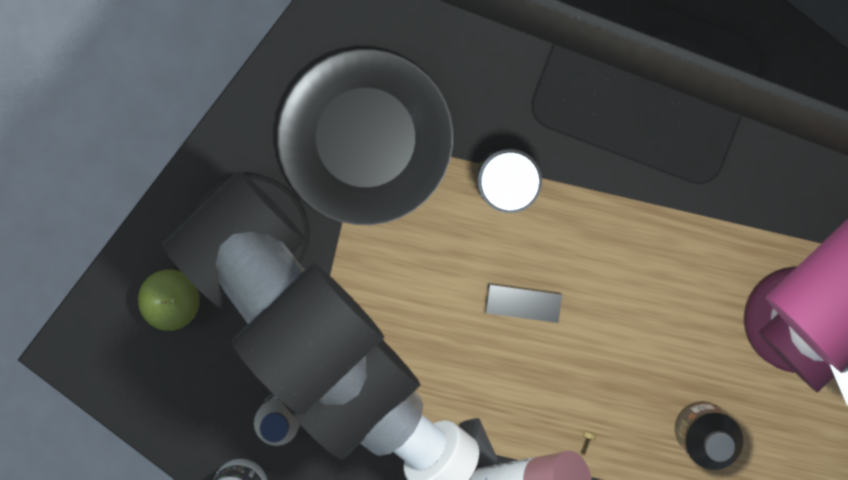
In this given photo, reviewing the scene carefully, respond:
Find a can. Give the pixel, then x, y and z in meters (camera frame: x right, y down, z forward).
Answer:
(508, 180), at (0.087, -0.061, 1.972)

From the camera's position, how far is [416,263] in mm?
2099

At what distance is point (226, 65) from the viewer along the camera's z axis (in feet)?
9.063

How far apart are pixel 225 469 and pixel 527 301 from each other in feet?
1.222

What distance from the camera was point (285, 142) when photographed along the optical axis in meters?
2.076

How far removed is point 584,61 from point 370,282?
0.336 m

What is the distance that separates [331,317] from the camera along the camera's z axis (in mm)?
1741

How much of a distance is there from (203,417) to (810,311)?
82.6cm

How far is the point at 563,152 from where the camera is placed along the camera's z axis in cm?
209.4

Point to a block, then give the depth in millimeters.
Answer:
(523, 302), 2065 millimeters

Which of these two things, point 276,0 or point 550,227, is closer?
point 550,227

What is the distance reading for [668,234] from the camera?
2.097 m

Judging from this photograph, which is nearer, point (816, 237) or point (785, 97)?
point (785, 97)

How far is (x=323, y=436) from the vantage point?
1.828 m

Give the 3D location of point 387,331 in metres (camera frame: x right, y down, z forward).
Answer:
(-0.040, 0.101, 2.103)

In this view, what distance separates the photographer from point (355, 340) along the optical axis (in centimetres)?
175.1

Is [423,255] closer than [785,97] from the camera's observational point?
No

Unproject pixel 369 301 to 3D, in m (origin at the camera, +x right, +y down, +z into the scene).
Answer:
(-0.060, 0.068, 2.101)

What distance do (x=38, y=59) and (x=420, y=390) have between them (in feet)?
3.146
